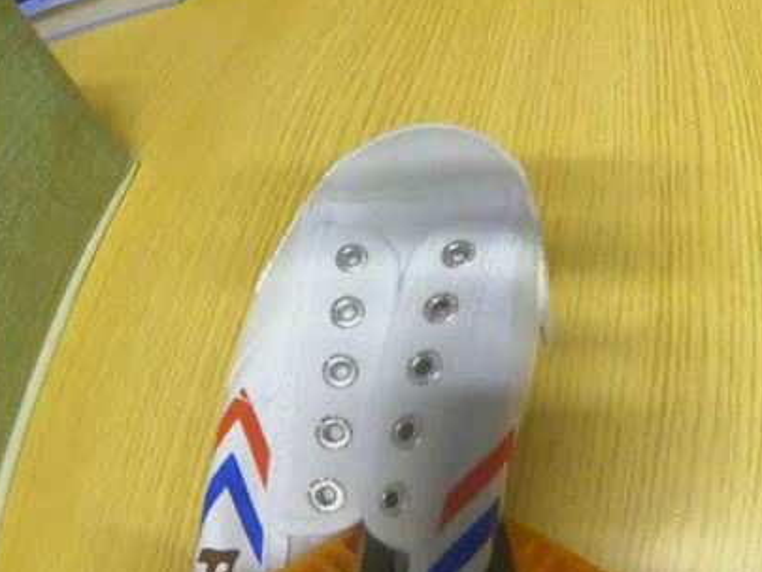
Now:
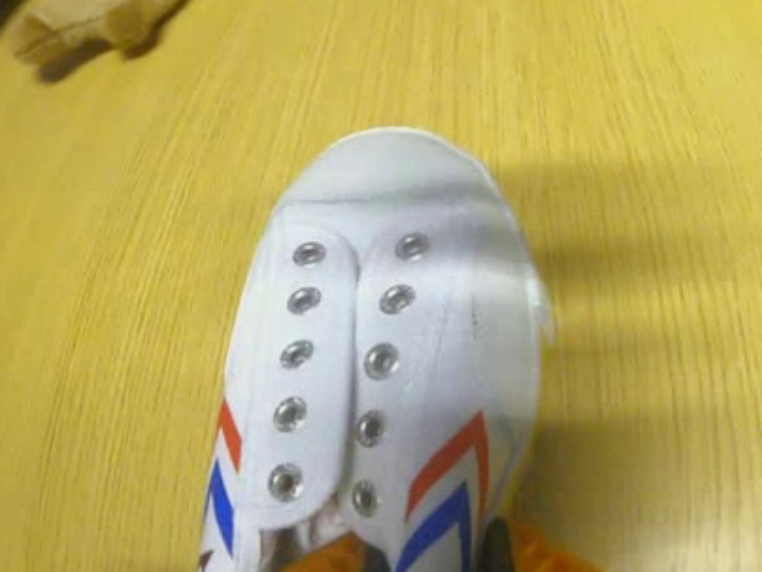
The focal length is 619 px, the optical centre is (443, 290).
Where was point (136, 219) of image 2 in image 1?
[707, 135]
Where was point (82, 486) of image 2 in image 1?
[740, 424]
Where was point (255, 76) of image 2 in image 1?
[760, 26]
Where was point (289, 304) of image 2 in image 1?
out of view
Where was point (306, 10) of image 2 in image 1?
out of view
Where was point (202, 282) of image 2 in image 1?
out of view
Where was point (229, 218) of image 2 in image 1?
out of view
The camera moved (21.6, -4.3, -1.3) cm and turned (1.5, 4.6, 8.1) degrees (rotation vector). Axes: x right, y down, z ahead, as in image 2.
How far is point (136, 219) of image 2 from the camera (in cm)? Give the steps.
Match in image 1: (707, 135)
Lens distortion: too large to triangulate
Depth ≈ 25.3 cm
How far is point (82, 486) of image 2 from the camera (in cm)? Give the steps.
Match in image 1: (740, 424)
Lens distortion: too large to triangulate
Depth ≈ 18.9 cm
